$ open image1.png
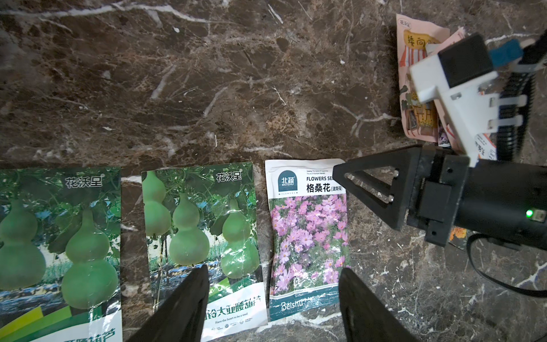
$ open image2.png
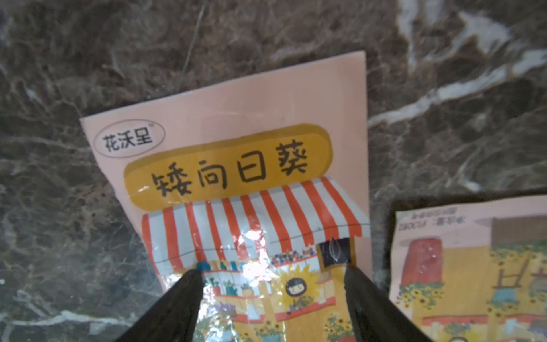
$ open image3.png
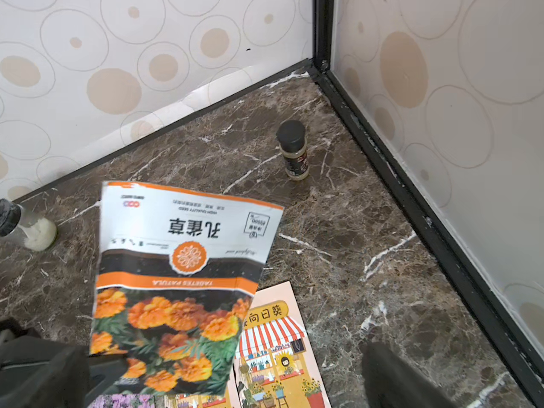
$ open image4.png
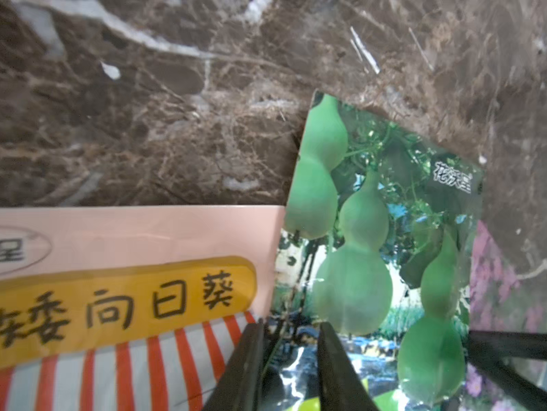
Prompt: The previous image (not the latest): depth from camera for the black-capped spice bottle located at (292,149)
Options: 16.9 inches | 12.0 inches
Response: 16.9 inches

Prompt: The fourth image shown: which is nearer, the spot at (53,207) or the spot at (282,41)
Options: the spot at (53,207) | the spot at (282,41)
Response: the spot at (53,207)

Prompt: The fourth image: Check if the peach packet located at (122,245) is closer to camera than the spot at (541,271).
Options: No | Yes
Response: Yes

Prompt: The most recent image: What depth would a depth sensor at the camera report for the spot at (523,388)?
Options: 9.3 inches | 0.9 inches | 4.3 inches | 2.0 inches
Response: 4.3 inches

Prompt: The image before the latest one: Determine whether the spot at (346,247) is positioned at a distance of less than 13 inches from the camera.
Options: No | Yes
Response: No

